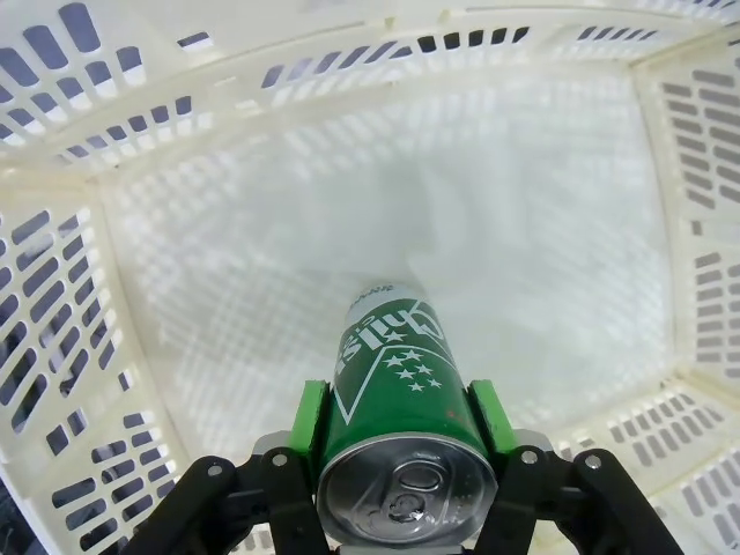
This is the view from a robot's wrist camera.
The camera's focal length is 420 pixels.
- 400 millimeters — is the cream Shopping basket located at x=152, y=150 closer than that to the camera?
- Yes
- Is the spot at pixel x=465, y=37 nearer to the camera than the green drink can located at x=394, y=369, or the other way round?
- The green drink can located at x=394, y=369, it seems.
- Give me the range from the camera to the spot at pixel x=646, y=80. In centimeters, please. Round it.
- The camera is 21 centimeters from the spot at pixel x=646, y=80.
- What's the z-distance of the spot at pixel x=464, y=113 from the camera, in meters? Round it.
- It's about 0.22 meters away.
